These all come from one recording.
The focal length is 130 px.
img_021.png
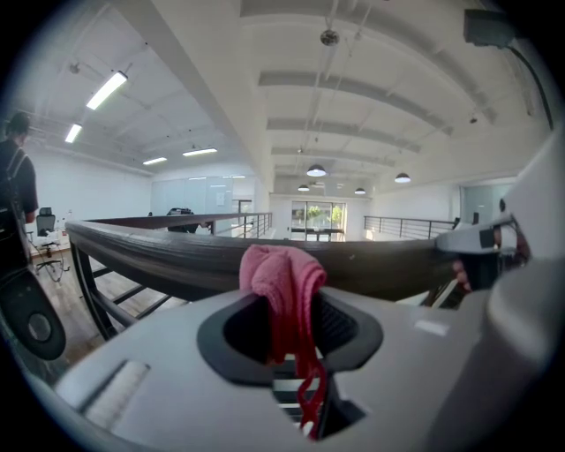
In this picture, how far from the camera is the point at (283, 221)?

24.5 ft

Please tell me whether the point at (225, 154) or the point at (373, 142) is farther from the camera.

the point at (225, 154)

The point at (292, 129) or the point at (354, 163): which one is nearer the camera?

the point at (292, 129)

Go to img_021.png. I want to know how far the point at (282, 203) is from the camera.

24.2 ft

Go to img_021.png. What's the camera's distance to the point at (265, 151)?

13.0 ft

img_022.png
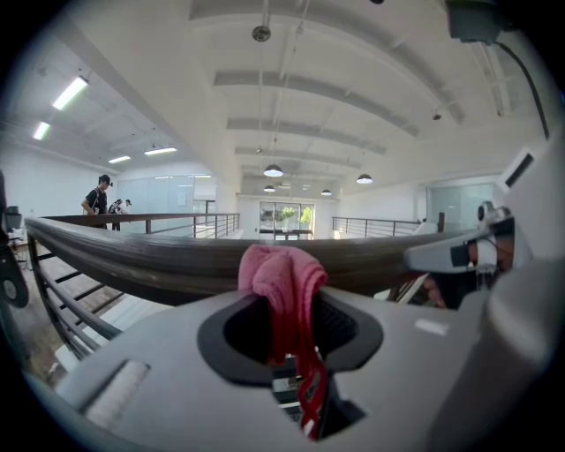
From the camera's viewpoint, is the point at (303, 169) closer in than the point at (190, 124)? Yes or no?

no

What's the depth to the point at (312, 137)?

11.7 ft

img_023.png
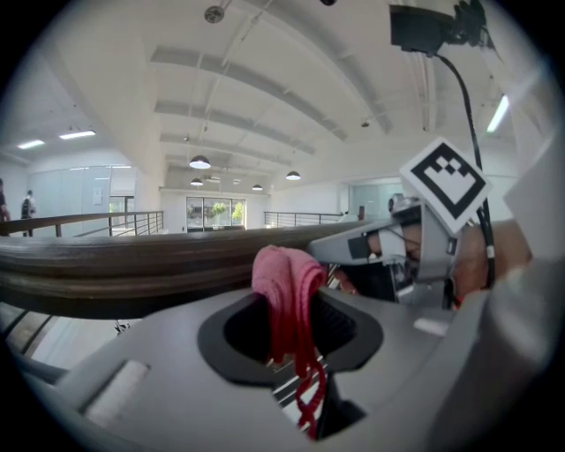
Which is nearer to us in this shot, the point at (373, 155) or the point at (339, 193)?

the point at (373, 155)

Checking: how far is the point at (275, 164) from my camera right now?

19.7 ft

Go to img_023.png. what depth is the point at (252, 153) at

16.1 ft

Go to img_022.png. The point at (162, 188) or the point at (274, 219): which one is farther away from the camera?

the point at (274, 219)

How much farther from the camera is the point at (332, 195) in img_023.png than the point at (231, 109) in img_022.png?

7.2 ft

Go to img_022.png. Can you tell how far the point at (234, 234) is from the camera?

18.3 ft

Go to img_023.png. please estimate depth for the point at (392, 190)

13.7 ft

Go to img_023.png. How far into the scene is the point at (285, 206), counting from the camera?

22.0 ft

